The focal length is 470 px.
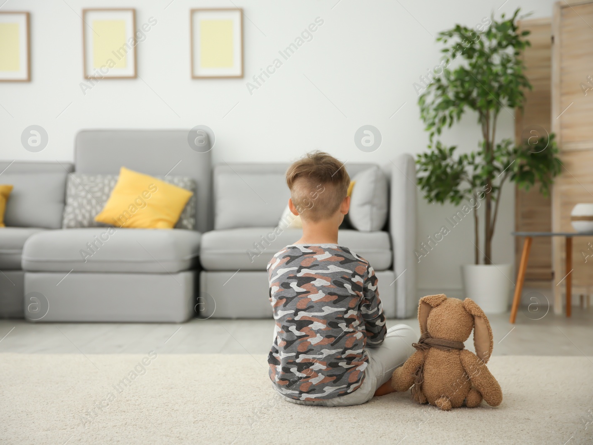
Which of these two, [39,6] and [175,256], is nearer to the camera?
[175,256]

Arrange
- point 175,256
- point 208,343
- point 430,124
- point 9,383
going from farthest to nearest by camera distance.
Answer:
point 430,124
point 175,256
point 208,343
point 9,383

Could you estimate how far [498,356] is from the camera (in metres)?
1.73

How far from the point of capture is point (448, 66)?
10.3ft

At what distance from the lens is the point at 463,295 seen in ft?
9.87

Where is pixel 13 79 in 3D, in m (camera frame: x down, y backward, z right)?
(-1.00, -3.23, -1.99)

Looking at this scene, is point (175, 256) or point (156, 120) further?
point (156, 120)

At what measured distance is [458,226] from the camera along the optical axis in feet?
10.5

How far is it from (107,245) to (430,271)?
209cm

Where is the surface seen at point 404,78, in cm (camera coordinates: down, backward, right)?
(-98, -320, 74)

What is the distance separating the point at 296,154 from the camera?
3.24 metres

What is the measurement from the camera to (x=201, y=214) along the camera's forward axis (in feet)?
10.2

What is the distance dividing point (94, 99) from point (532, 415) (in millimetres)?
3177

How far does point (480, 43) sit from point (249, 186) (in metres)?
1.61

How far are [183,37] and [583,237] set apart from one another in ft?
9.34

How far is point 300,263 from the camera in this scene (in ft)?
3.66

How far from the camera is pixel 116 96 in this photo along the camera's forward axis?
3.23 meters

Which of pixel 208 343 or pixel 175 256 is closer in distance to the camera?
pixel 208 343

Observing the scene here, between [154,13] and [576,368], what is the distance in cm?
317

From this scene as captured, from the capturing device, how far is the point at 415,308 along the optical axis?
8.84ft

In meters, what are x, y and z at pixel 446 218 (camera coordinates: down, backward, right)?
(-0.03, -3.20, 1.02)

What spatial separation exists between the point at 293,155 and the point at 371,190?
0.85 m

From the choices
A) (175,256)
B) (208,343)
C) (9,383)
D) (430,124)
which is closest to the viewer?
(9,383)
